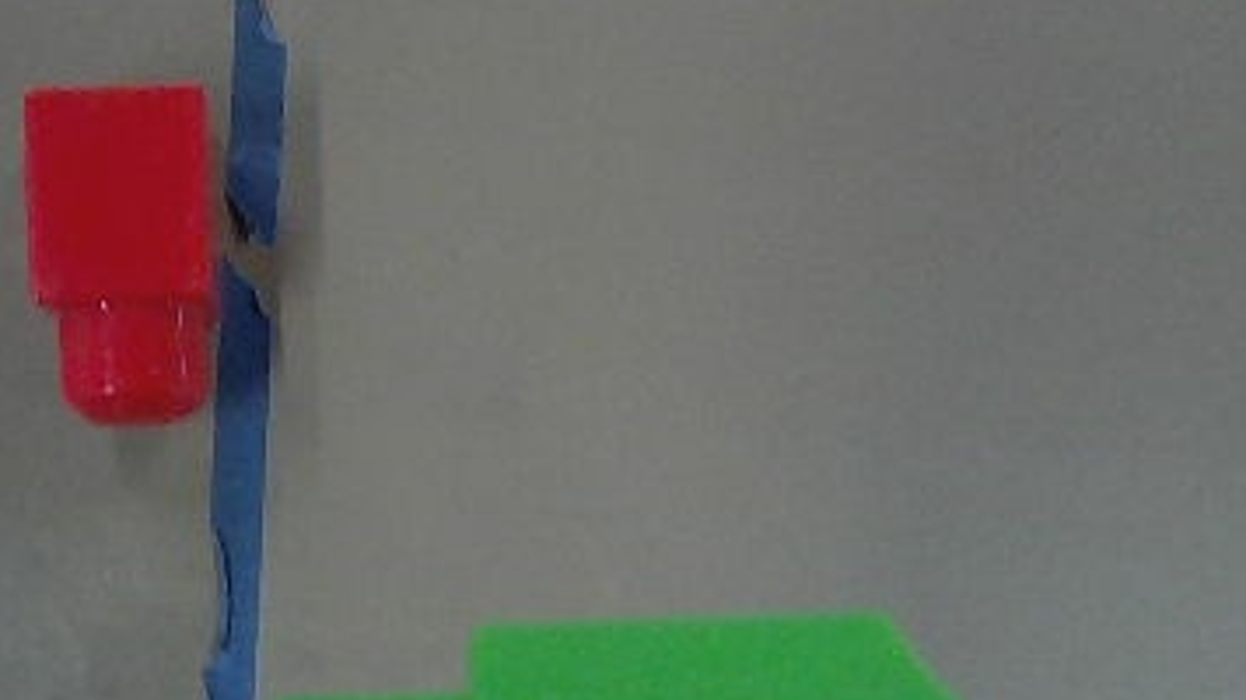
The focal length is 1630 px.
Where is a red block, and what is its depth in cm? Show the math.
Position in the image: (120, 215)
Opposite edges: (117, 90), (127, 422)
Apparent size = sqrt((127 - 117)^2 + (422 - 90)^2) = 332 px
Real size: about 5.8 cm
Depth = focal length * real size / apparent size = 1630 * 5.8 / 332 = 28.5 cm
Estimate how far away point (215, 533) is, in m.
0.313
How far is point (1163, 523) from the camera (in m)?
0.329
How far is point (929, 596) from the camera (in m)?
0.325
